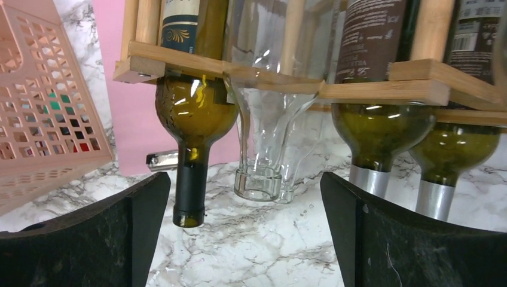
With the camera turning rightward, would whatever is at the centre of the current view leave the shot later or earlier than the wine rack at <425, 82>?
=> Earlier
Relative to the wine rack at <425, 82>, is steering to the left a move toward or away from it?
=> Away from
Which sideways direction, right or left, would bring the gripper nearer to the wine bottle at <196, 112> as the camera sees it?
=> Left
